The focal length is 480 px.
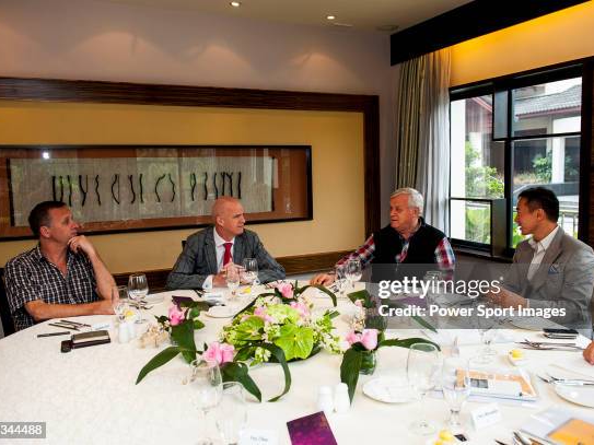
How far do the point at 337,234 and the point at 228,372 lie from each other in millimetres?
3576

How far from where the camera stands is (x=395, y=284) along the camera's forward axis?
2.66 meters

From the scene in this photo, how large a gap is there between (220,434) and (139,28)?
144 inches

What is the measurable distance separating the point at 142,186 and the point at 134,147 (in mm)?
332

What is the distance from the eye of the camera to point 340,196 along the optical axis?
16.0ft

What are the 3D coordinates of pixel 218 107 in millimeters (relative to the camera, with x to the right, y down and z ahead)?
(-697, -1018, 4267)

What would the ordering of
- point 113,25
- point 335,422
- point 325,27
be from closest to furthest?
1. point 335,422
2. point 113,25
3. point 325,27

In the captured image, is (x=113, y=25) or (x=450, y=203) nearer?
(x=113, y=25)

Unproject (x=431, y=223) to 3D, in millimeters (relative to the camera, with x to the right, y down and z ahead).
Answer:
(1313, 11, 4658)

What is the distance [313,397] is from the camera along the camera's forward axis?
1451 mm

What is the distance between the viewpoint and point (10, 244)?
370 cm

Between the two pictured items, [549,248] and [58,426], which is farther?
[549,248]

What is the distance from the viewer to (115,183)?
3.98 metres

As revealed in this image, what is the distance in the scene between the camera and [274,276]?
10.4 feet

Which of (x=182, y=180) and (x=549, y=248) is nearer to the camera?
(x=549, y=248)

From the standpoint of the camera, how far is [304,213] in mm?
4742

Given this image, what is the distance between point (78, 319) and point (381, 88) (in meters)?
3.77

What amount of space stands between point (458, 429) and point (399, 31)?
4328mm

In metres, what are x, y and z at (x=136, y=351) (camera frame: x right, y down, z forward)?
(-0.63, 0.51, 1.90)

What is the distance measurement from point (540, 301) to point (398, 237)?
1094 millimetres

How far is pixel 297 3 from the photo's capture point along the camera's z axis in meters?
3.93

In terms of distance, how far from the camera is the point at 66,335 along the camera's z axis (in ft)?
6.96

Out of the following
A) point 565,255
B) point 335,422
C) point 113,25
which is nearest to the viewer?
point 335,422
